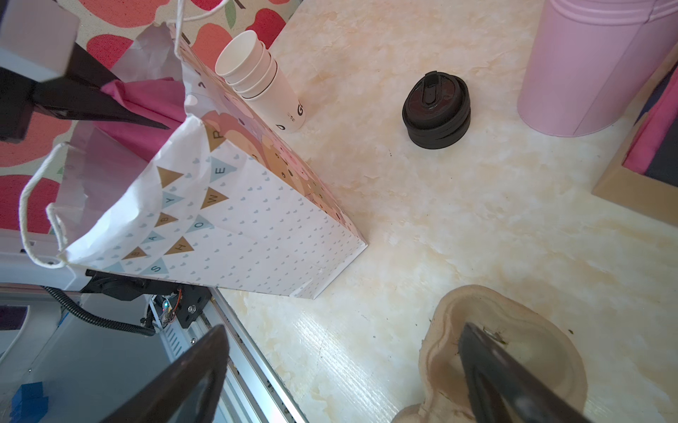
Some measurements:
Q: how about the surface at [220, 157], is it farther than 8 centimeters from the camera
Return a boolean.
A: True
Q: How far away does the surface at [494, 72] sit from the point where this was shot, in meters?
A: ~0.36 meters.
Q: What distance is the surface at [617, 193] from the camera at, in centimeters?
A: ~24 centimeters.
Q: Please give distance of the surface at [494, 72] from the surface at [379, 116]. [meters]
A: ~0.18 meters.
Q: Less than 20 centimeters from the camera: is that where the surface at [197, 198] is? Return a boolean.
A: True
